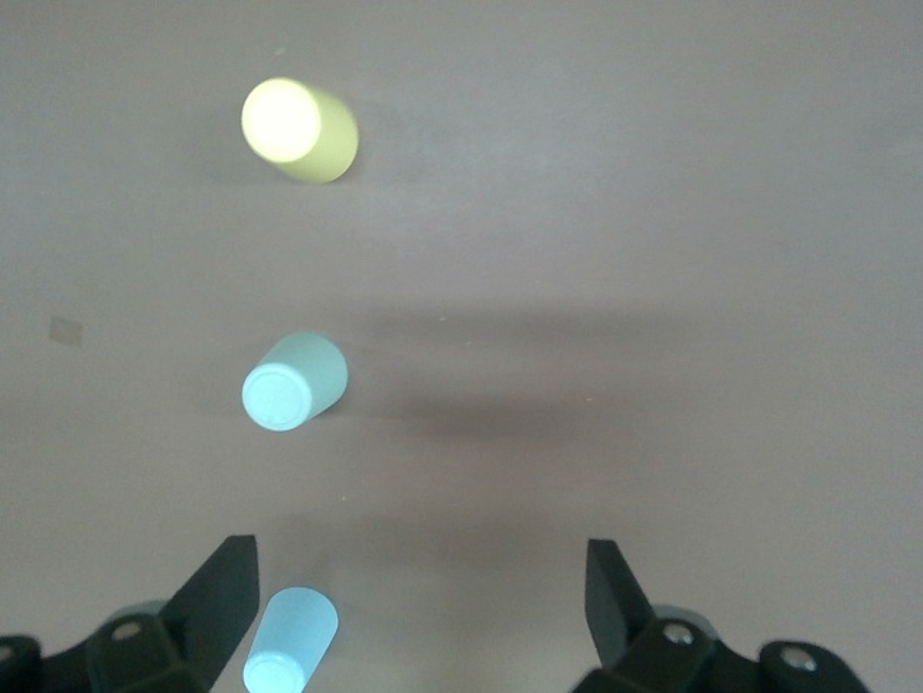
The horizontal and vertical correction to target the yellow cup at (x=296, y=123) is 11 cm left and 19 cm up.
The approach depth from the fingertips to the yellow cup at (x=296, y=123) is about 25 cm.
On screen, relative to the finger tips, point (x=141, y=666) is lower.
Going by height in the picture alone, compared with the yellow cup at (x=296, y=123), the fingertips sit lower.
